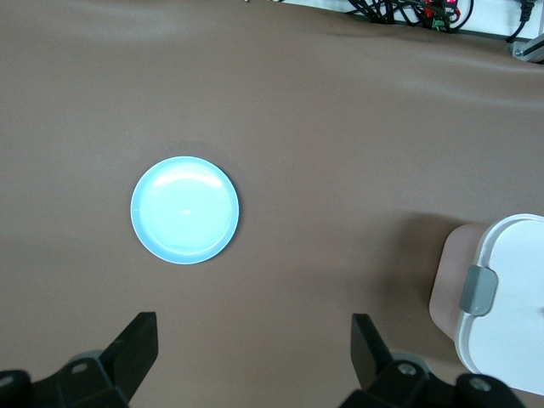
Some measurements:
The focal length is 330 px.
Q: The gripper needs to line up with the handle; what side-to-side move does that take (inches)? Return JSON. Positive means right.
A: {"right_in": 11.1}
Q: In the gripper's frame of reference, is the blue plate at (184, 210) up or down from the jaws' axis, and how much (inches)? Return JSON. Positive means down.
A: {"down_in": -0.8}
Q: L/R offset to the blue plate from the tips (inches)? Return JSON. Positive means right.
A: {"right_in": -5.8}
